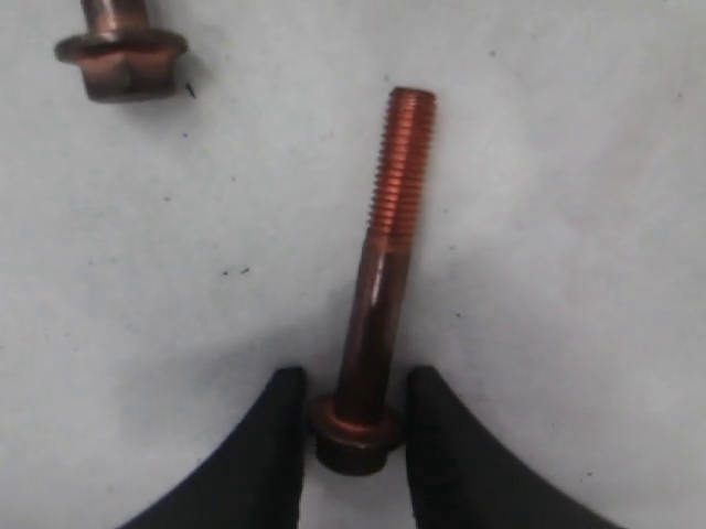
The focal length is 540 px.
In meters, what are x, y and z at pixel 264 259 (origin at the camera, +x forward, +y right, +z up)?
(0.106, -0.019, -0.004)

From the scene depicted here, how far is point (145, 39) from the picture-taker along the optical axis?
8.0 centimetres

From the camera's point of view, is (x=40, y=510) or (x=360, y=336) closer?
(x=360, y=336)

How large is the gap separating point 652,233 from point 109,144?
0.346 ft

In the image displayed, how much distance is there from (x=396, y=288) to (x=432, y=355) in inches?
0.92

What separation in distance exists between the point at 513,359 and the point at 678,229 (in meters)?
0.04

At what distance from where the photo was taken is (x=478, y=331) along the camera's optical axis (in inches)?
4.45

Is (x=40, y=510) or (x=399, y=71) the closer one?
(x=399, y=71)

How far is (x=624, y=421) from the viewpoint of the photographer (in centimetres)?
12.1

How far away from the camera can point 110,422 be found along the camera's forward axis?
115 millimetres

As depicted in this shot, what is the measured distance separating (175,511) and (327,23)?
7.8 cm

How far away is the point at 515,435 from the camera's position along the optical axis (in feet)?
0.40

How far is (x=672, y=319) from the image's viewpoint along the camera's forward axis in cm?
11.4

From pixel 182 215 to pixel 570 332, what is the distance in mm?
83

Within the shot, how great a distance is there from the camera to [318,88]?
0.10 m

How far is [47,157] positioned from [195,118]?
0.092ft

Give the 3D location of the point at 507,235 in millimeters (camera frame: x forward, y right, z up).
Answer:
(107, 29, 1)

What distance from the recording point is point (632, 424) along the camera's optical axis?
0.12m

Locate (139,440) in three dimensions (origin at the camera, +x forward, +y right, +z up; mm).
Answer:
(117, -48, -43)

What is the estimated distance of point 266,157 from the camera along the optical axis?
0.10 meters
